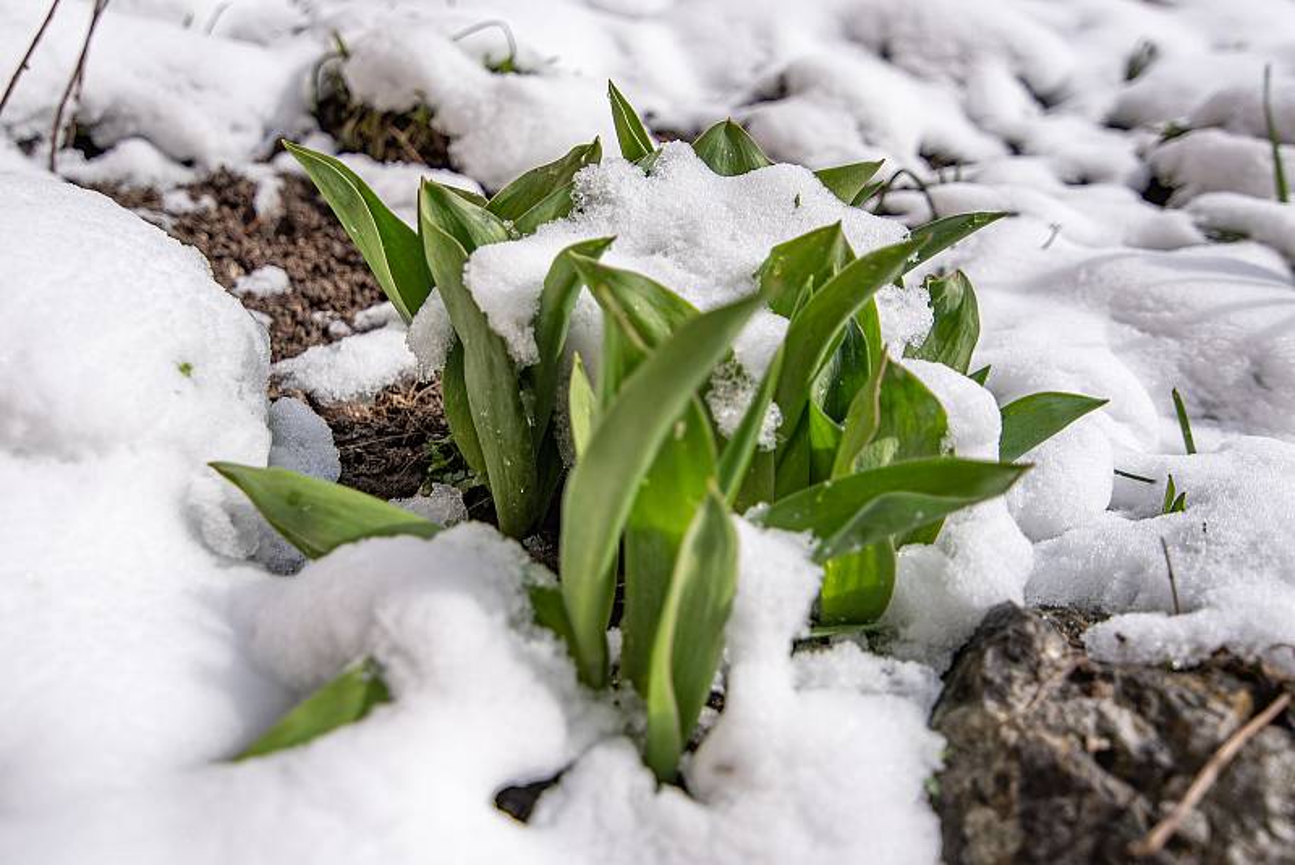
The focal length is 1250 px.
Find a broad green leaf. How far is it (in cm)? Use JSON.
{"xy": [628, 470], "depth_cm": 38.3}
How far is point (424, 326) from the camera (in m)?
0.537
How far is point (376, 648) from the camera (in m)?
0.418
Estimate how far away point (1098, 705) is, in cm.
43.1
